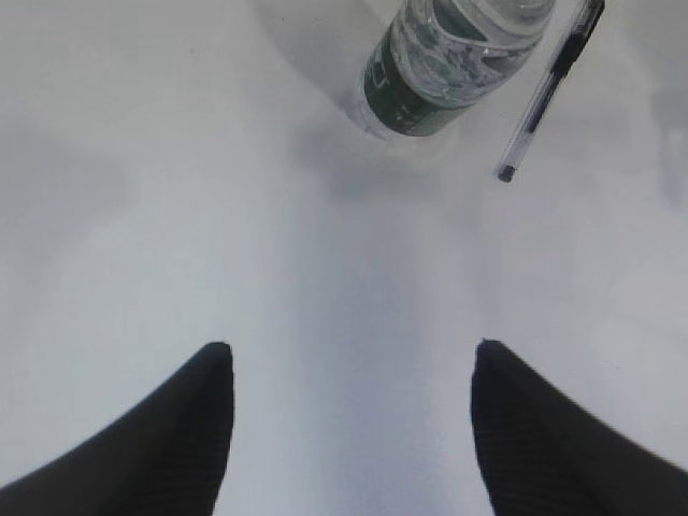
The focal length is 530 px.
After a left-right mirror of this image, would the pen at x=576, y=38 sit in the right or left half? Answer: Left.
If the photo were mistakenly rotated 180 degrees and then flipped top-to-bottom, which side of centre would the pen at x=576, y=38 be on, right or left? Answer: Left.
